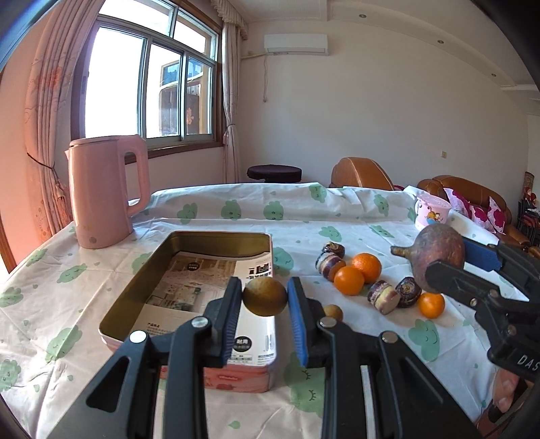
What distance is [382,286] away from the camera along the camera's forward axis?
0.206m

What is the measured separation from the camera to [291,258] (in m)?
0.308

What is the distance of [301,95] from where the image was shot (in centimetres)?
211.6

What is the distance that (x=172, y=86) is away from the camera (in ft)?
4.509

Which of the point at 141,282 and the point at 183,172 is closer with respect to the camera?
the point at 141,282

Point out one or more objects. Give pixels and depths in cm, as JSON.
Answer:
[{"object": "open tin", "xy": [216, 236], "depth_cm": 29.2}, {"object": "pink kettle", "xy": [101, 192], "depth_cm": 29.6}, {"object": "tablecloth", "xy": [338, 216], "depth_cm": 45.4}, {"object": "small yellow-brown fruit", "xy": [265, 296], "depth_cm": 11.2}]

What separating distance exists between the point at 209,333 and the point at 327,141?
8.595 feet

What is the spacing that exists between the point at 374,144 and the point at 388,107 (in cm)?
55.3

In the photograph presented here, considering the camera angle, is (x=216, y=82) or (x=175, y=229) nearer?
(x=175, y=229)

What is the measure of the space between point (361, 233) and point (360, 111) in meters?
2.404

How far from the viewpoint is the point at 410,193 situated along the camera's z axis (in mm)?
521

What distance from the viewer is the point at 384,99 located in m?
1.867

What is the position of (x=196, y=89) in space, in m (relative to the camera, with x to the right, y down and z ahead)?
(-0.721, -1.512, 1.750)

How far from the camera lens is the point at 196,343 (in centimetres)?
6.6

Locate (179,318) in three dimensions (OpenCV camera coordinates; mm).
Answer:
(-92, 94, 196)

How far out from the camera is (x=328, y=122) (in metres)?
2.189

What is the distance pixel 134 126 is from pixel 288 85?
189.1cm

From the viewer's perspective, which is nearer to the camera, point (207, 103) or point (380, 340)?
point (380, 340)
